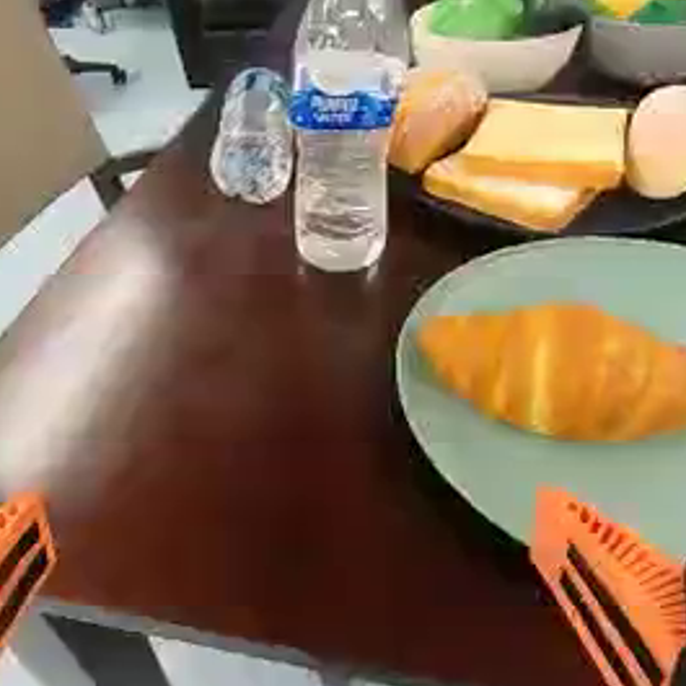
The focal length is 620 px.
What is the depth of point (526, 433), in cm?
30.0
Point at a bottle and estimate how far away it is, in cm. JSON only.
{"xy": [350, 45], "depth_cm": 33.3}
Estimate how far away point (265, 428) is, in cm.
32.2
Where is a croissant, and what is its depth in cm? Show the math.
Position in the image: (557, 368)
Endpoints: (567, 439), (575, 304)
Apparent span = √((575 − 567)² + (439 − 304)²) = 135 px
Actual span ≈ 6.5 cm
Depth = focal length × actual span ÷ apparent span = 620 × 6.5 ÷ 135 = 29.9 cm
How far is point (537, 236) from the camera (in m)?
0.429
